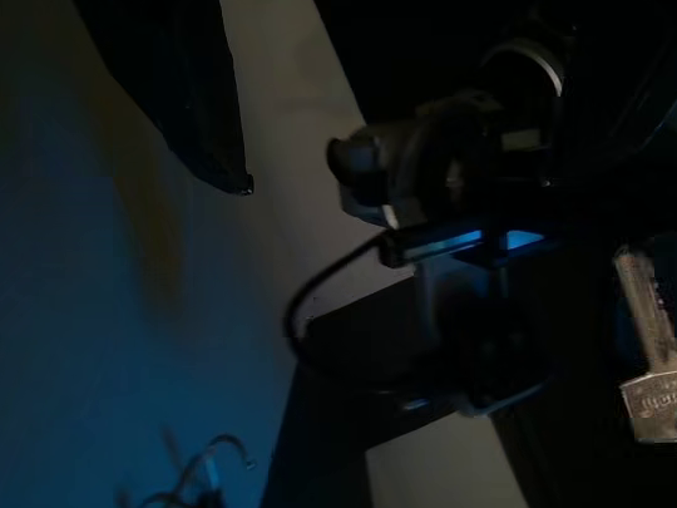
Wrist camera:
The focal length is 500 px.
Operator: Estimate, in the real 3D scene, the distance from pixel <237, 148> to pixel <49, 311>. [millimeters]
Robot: approx. 109 millimeters
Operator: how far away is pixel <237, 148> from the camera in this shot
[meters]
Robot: approx. 0.098 meters
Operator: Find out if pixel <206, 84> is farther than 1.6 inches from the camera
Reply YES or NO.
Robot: YES
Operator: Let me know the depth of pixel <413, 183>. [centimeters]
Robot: approx. 20.8 centimeters
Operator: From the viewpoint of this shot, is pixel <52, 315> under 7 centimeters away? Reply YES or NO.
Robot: NO
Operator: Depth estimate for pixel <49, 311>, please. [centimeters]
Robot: approx. 16.6 centimeters
